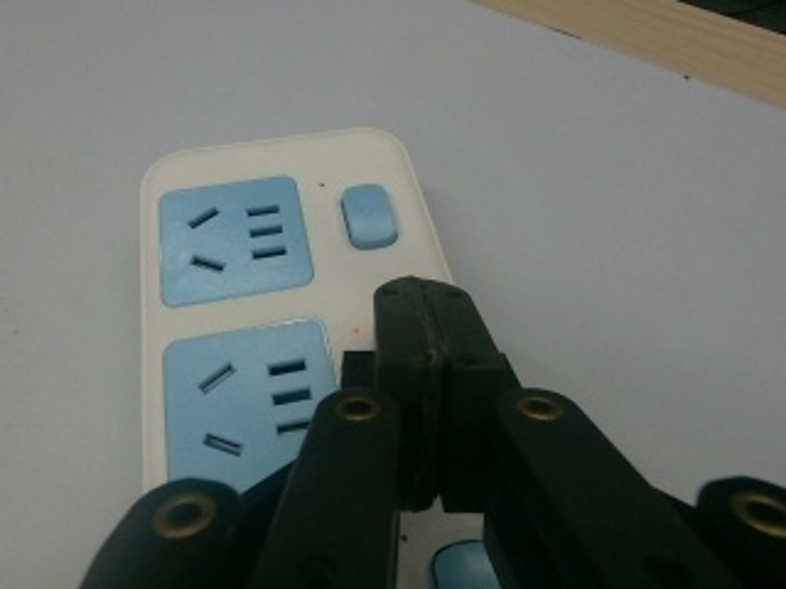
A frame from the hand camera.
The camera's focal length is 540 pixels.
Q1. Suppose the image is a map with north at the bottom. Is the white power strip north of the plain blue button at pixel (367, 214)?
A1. yes

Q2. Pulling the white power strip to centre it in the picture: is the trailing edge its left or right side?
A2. left

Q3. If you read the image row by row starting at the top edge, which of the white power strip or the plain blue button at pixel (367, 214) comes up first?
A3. the plain blue button

